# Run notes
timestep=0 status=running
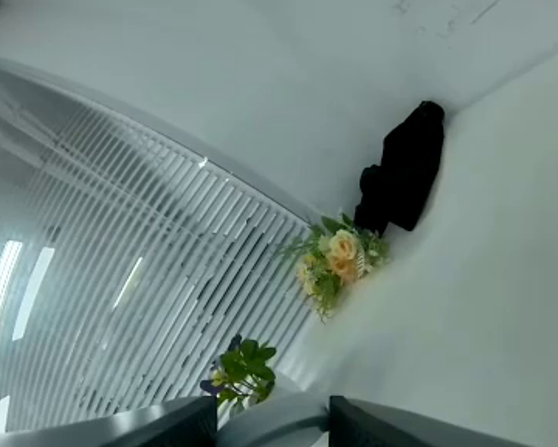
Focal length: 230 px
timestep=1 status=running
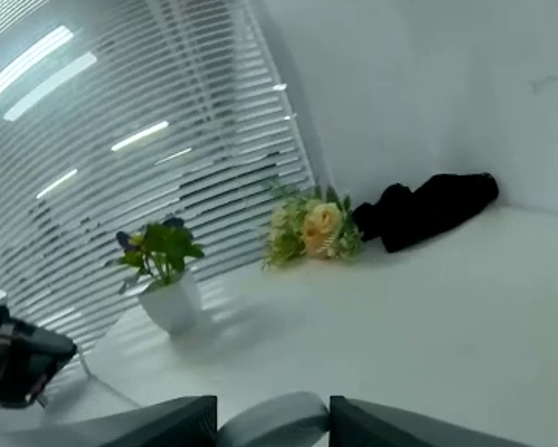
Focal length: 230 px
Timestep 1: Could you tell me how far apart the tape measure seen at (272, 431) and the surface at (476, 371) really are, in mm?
Approximately 136 millimetres
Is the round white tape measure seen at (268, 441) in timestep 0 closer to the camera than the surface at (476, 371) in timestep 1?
Yes
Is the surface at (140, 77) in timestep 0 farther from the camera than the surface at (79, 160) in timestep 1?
Yes
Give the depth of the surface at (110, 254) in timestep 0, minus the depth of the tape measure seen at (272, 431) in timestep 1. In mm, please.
408 millimetres
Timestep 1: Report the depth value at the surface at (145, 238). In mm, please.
Approximately 253 millimetres
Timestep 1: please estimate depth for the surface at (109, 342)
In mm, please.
Approximately 314 millimetres
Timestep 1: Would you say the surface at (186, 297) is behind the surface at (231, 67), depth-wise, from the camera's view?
No
